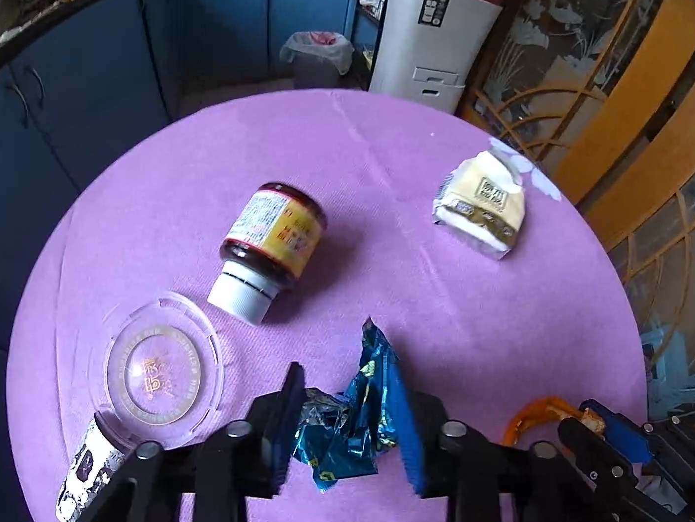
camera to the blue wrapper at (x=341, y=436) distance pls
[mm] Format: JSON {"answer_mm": 120}
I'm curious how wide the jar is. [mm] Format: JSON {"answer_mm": 41}
